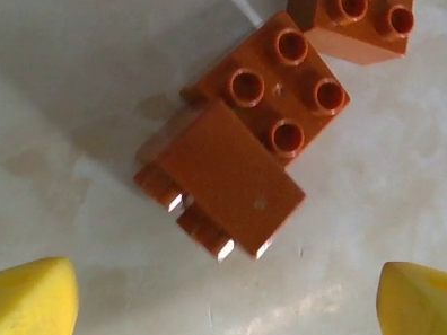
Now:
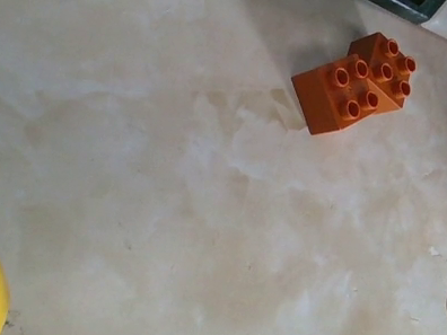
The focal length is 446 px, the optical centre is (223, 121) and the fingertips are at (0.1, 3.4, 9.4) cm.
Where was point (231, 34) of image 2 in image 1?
[29, 34]
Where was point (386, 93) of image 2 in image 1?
[365, 38]
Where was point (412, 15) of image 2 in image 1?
out of view
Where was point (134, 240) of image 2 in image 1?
out of view
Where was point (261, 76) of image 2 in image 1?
[112, 86]
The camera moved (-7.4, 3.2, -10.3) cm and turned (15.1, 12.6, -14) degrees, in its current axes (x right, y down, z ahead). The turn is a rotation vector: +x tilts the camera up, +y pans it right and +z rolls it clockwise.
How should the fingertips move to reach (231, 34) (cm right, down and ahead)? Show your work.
Same point in image 1: (29, 34)
Lens distortion: small
Without the rotation = (29, 34) rotated by (-15.1, -12.6, 14) degrees = (-76, 88)
Shift in x = -76 - 231 = -307 px
Pixels from centre = -76 - 223 = -299 px
Depth = (focal length × move right - pixels from centre × move ahead) / shift = (446 × (-7.4) - (-299) × (-10.3)) / (-307) = (-3300.4 - 3079.7) / (-307) = -6380.1 / (-307) = 20.8 cm
Right of the camera = (x - centre x) × depth / focal length = (231 - 223) × 20.8 / 446 = 0.4 cm
Down from the camera = (y - centre y) × depth / focal length = (34 - 121) × 20.8 / 446 = -4.1 cm
Offset = (right, down, depth) - fingertips = (0.4, -4.1, 20.8) - (0.1, 3.4, 9.4) = (0.3, -7.5, 11.4) cm
Would the fingertips close on that exact spot? no
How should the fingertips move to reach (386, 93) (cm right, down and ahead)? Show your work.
Same point in image 1: (365, 38)
Lens distortion: small
Without the rotation = (365, 38) rotated by (-15.1, -12.6, 14) degrees = (263, 180)
Shift in x = 263 - 386 = -123 px
Pixels from centre = 263 - 223 = 40 px
Depth = (focal length × move right - pixels from centre × move ahead) / shift = (446 × (-7.4) - 40 × (-10.3)) / (-123) = (-3300.4 - (-412)) / (-123) = -2888.4 / (-123) = 23.5 cm
Right of the camera = (x - centre x) × depth / focal length = (386 - 223) × 23.5 / 446 = 8.6 cm
Down from the camera = (y - centre y) × depth / focal length = (93 - 121) × 23.5 / 446 = -1.5 cm
Offset = (right, down, depth) - fingertips = (8.6, -1.5, 23.5) - (0.1, 3.4, 9.4) = (8.5, -4.9, 14.1) cm
Would the fingertips close on that exact spot? no
